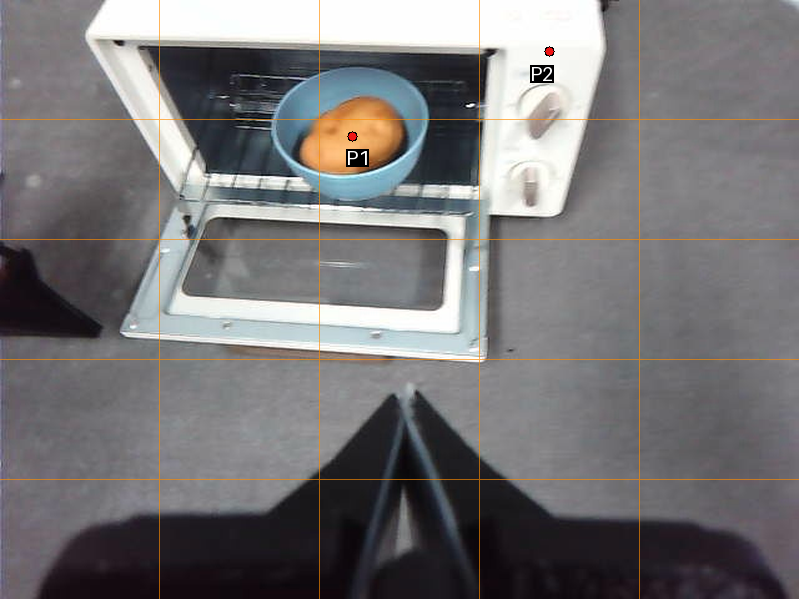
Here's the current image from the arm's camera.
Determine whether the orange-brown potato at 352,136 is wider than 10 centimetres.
No
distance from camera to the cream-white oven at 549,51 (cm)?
36.9
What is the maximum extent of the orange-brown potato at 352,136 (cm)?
8.6
